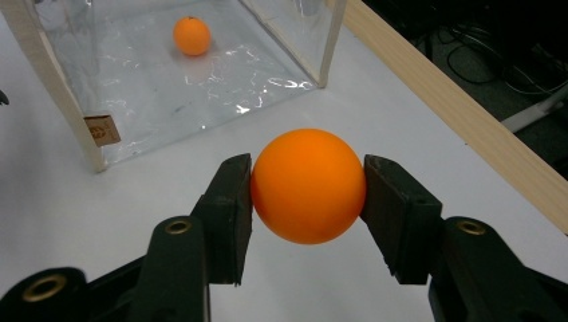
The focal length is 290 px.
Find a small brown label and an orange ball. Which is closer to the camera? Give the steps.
Small brown label: at (102, 129), depth ≈ 22.3 cm
Orange ball: at (307, 185), depth ≈ 8.0 cm
Comparison: 8.0 < 22.3
Closer to the camera: orange ball
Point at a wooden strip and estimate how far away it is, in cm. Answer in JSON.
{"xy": [456, 101], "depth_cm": 38.7}
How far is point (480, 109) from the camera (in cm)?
38.6
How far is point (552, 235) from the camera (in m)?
0.277
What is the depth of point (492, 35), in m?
1.579
